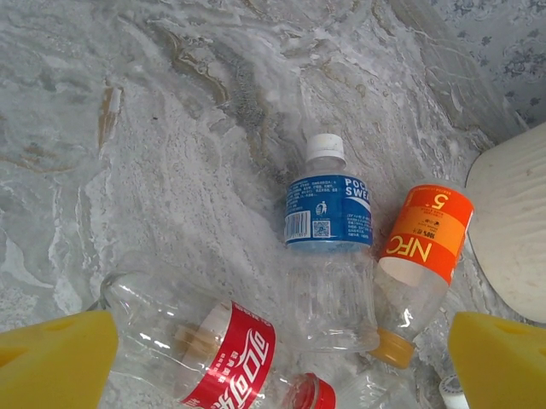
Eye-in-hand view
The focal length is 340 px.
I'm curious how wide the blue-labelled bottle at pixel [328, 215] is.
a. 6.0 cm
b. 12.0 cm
a
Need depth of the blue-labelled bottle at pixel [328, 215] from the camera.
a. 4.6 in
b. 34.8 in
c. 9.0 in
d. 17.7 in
c
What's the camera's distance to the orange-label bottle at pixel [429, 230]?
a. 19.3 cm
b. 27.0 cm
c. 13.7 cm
b
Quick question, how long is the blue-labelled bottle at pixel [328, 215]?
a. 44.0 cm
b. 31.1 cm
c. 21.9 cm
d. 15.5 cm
d
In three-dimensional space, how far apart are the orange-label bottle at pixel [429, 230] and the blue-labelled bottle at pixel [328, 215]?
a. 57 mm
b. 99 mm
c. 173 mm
b
